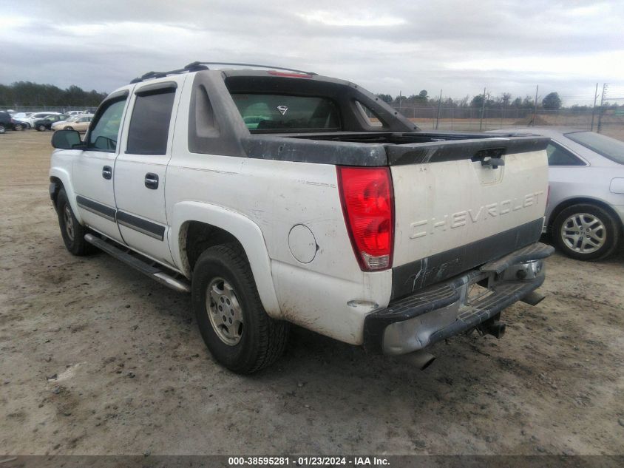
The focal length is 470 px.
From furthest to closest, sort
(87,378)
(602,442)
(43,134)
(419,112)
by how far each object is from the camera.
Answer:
1. (43,134)
2. (419,112)
3. (87,378)
4. (602,442)

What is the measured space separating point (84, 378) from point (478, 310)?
8.26ft

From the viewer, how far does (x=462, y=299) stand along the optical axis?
2.63 meters

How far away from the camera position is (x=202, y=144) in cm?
307

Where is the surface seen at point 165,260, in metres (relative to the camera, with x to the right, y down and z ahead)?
(-1.14, 0.21, 3.69)

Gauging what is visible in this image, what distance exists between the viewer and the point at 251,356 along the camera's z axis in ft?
9.52

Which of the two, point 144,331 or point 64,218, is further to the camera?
point 64,218

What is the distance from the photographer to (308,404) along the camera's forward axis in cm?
285

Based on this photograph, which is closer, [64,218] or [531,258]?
[531,258]

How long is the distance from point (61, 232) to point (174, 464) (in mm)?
4504

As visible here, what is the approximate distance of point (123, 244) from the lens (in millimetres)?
4334

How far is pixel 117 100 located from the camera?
14.6 feet

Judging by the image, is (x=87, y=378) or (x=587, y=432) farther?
(x=87, y=378)

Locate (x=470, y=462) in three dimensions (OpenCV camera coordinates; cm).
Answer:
(79, 114, 237)

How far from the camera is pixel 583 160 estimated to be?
5.59 meters

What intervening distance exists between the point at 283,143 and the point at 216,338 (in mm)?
1467

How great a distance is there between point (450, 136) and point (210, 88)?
6.59ft

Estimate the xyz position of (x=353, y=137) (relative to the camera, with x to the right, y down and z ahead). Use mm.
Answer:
(345, -800, 3908)

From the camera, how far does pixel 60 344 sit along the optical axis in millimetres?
3568

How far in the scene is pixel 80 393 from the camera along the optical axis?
9.65 feet

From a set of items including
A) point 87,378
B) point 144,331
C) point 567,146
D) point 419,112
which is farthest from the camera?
point 419,112

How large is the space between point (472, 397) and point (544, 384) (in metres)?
0.53

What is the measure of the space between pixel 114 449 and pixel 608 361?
3219mm
